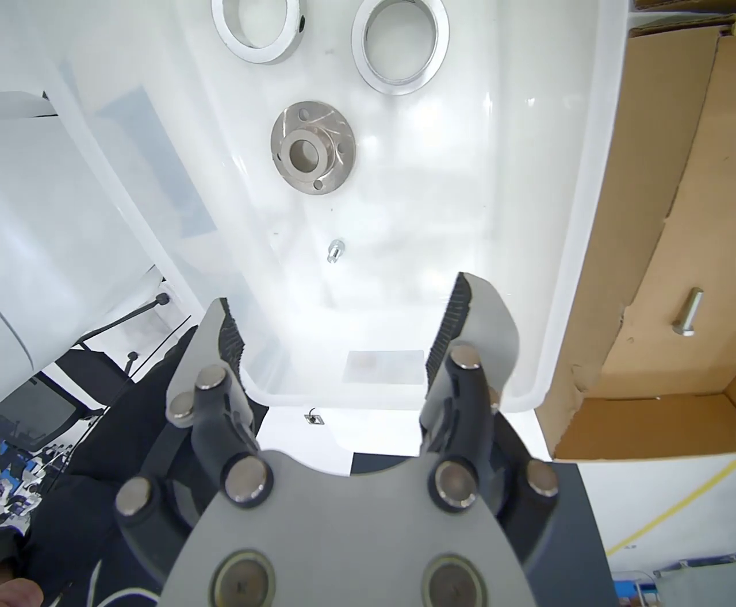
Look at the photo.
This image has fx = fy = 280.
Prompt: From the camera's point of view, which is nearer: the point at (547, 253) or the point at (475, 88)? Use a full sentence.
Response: Measured from the camera, the closer of the point at (547, 253) and the point at (475, 88) is the point at (475, 88).

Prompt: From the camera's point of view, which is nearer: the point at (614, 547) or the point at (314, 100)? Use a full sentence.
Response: Measured from the camera, the closer of the point at (614, 547) and the point at (314, 100) is the point at (314, 100).

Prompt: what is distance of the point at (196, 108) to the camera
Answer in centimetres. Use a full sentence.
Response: Seen from the camera, the point at (196, 108) lies at a depth of 17.8 cm.

